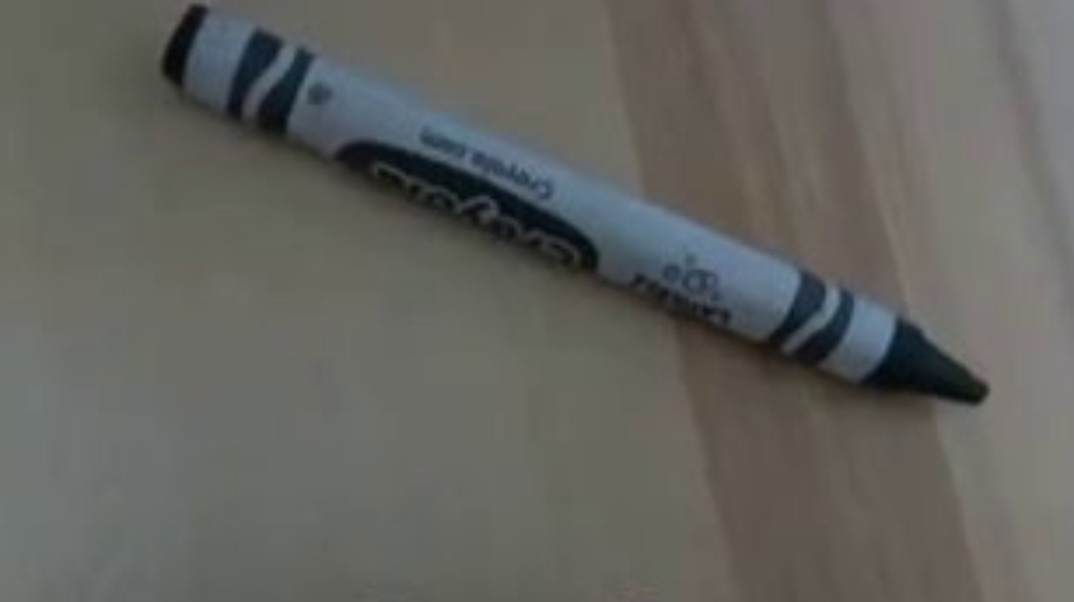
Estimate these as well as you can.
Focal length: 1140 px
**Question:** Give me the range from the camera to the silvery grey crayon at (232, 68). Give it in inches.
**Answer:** From the lens, the silvery grey crayon at (232, 68) is about 4.3 in away.

